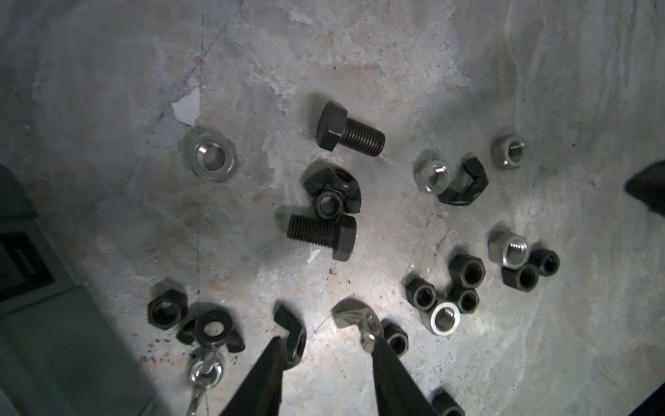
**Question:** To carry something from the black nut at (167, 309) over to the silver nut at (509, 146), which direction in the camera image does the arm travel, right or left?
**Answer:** right

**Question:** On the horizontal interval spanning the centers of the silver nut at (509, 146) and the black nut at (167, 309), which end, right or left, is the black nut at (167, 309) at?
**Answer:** left

